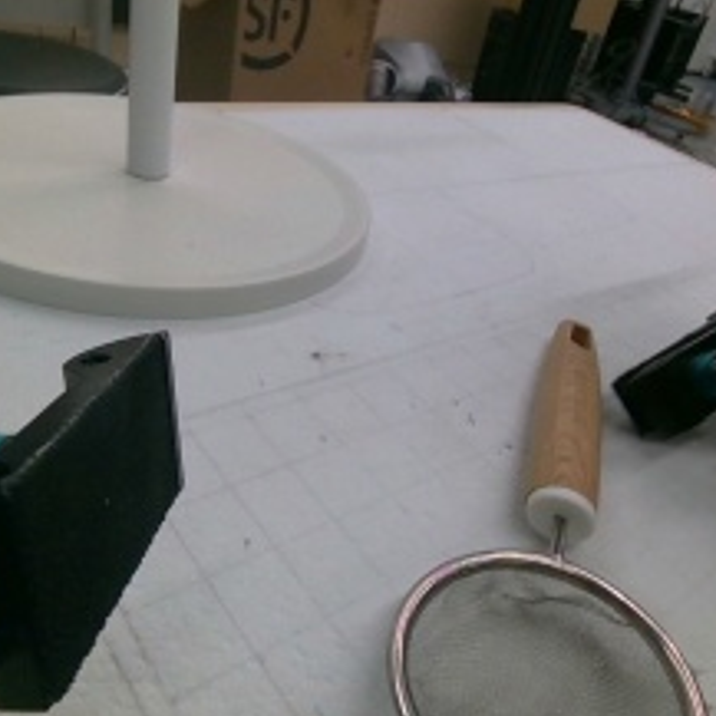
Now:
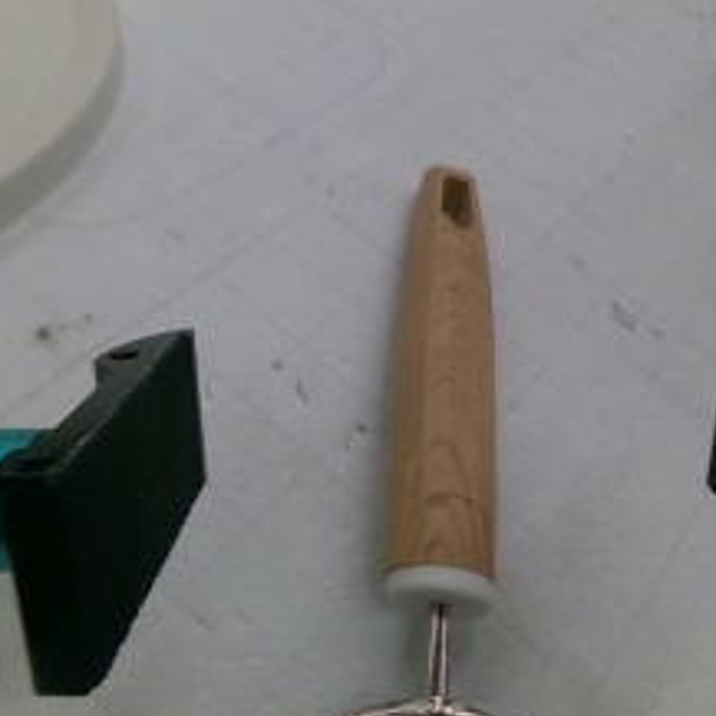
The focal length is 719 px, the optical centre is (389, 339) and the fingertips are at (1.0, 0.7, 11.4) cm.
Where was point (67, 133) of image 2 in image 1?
[338, 262]
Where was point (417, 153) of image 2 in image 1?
[552, 318]
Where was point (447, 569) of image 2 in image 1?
[568, 490]
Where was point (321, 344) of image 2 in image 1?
[485, 399]
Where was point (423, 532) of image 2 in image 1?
[554, 472]
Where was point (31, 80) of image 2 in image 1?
[319, 233]
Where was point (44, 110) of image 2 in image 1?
[327, 248]
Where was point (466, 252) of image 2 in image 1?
[585, 359]
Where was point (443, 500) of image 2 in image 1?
[567, 460]
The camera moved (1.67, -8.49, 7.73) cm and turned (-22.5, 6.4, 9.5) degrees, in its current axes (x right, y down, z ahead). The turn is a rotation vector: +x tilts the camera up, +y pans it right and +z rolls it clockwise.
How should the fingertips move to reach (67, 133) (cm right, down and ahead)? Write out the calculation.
In image 1: (338, 262)
Lens distortion: small
With the camera's turn undone = (338, 262) rotated by (22.5, -6.4, -9.5) degrees = (204, -37)
Shift in y = -37 - 133 = -170 px
Pixels from centre = -37 - 339 = -376 px
Depth = (focal length * move down - pixels from centre * move ahead) / shift = (719 * (-8.49) - (-376) * 7.73) / (-170) = (-6104.31 - (-2906.48)) / (-170) = -3197.83 / (-170) = 18.8 cm
Right of the camera = (x - centre x) * depth / focal length = (67 - 389) * 18.8 / 719 = -8.4 cm
Down from the camera = (y - centre y) * depth / focal length = (133 - 339) * 18.8 / 719 = -5.4 cm
From the fingertips = (right, down, depth) - fingertips = (-8.4, -5.4, 18.8) - (1.0, 0.7, 11.4) = (-9.4, -6.1, 7.4) cm
Would the fingertips close on that exact spot? no
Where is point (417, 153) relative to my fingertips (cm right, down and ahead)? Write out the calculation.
In image 1: (552, 318)
Lens distortion: small
With the camera's turn undone = (552, 318) rotated by (22.5, -6.4, -9.5) degrees = (450, -3)
Shift in y = -3 - 153 = -156 px
Pixels from centre = -3 - 339 = -342 px
Depth = (focal length * move down - pixels from centre * move ahead) / shift = (719 * (-8.49) - (-342) * 7.73) / (-156) = (-6104.31 - (-2643.66)) / (-156) = -3460.65 / (-156) = 22.2 cm
Right of the camera = (x - centre x) * depth / focal length = (417 - 389) * 22.2 / 719 = 0.9 cm
Down from the camera = (y - centre y) * depth / focal length = (153 - 339) * 22.2 / 719 = -5.7 cm
From the fingertips = (right, down, depth) - fingertips = (0.9, -5.7, 22.2) - (1.0, 0.7, 11.4) = (-0.1, -6.4, 10.8) cm
Would the fingertips close on that exact spot? no
